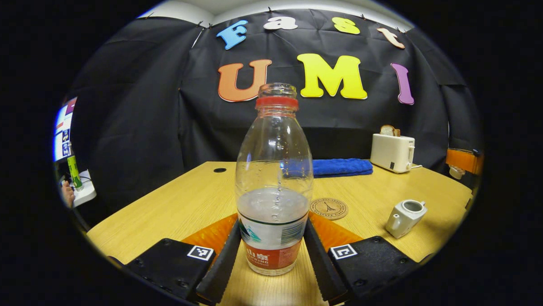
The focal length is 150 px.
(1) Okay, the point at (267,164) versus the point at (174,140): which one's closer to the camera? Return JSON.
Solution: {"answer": "point at (267,164)"}
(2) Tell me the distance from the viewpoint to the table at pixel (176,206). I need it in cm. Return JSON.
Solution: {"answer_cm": 26.0}
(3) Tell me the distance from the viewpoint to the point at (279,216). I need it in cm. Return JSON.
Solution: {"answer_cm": 8.6}
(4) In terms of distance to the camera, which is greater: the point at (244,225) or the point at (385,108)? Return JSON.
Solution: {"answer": "point at (385,108)"}
